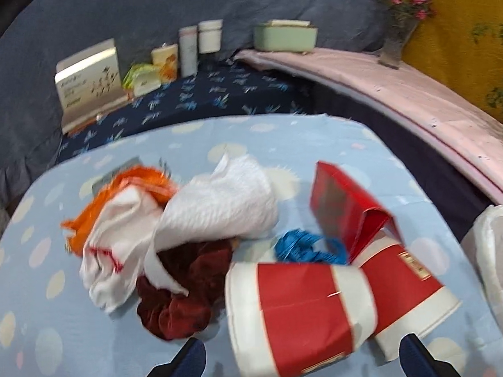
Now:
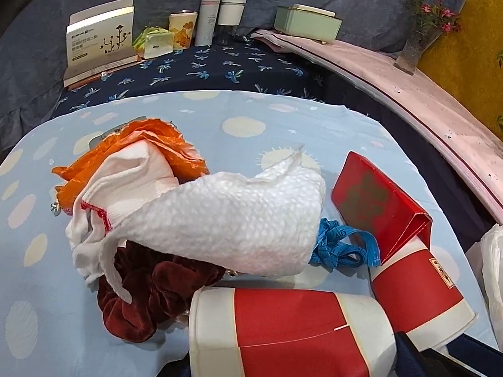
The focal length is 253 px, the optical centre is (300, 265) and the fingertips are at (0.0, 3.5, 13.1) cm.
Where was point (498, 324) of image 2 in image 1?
[497, 308]
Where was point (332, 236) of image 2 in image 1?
[302, 245]
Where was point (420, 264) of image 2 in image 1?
[391, 260]
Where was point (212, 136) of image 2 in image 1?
[198, 166]
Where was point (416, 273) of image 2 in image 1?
[387, 269]
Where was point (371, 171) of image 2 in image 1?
[332, 176]
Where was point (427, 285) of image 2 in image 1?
[400, 279]
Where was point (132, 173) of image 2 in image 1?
[128, 215]
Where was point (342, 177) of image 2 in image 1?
[315, 187]
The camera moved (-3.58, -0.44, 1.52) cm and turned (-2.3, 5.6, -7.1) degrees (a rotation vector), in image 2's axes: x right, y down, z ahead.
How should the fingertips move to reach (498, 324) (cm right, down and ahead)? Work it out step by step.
Match in image 1: (497, 308)
Lens distortion: too large to triangulate
Estimated depth ~ 20.1 cm
Right of the camera ~ 20.9 cm
Down from the camera ~ 6.3 cm
From the fingertips = (right, down, depth) - fingertips = (20.9, 6.3, 20.1) - (0.0, 3.5, 13.1) = (20.9, 2.8, 7.0) cm
Would closing now pinch that exact spot? no
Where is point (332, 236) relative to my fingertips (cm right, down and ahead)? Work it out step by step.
Match in image 1: (302, 245)
Lens distortion: small
With the camera's turn undone = (302, 245) rotated by (2.3, -5.6, 7.1) degrees = (280, 234)
Disparity in x = 280 - 332 = -52 px
Pixels from centre = 280 - 300 = -20 px
Depth = (focal length * move right - pixels from centre * move ahead) / disparity = (253 * (-3.58) - (-20) * 1.52) / (-52) = (-905.74 - (-30.4)) / (-52) = -875.34 / (-52) = 16.8 cm
Right of the camera = (x - centre x) * depth / focal length = (332 - 300) * 16.8 / 253 = 2.1 cm
Down from the camera = (y - centre y) * depth / focal length = (236 - 265) * 16.8 / 253 = -1.9 cm
From the fingertips = (right, down, depth) - fingertips = (2.1, -1.9, 16.8) - (0.0, 3.5, 13.1) = (2.1, -5.4, 3.7) cm
Would closing now pinch that exact spot? no
